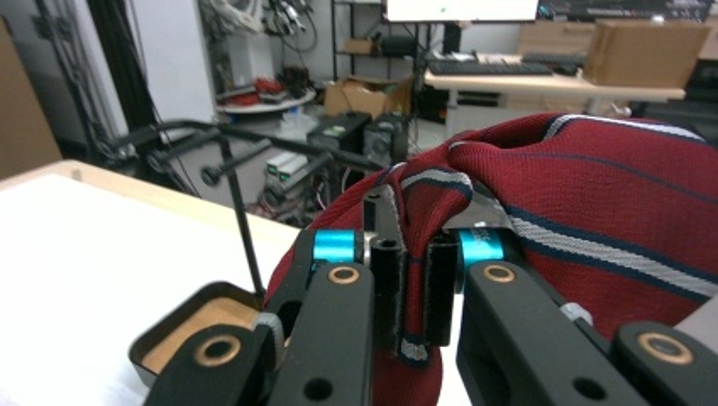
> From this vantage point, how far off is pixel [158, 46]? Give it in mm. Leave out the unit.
2035
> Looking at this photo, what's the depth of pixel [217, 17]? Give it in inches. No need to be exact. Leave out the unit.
101
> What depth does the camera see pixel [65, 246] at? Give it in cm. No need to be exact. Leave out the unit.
45
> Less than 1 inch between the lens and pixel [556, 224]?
No
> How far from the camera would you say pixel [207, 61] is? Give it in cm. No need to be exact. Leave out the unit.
234
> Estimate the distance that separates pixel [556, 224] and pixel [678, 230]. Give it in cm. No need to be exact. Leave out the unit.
3
